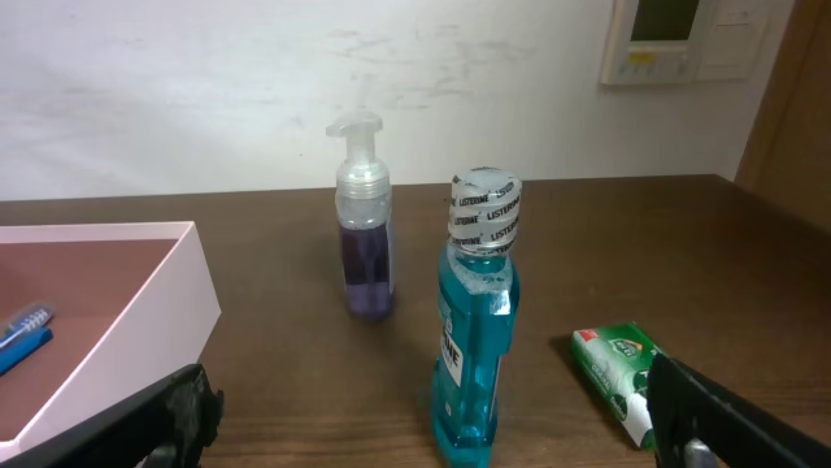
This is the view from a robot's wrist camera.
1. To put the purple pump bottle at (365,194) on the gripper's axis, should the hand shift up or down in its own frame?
down
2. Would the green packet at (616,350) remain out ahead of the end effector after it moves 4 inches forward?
Yes
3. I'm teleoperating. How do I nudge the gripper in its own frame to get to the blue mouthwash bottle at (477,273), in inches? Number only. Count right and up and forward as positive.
1.1, -1.0, 3.7
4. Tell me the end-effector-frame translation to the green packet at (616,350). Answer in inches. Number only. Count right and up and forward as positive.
5.6, -4.9, 6.4
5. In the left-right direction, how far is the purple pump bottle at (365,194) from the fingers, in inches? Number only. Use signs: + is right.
-1.4
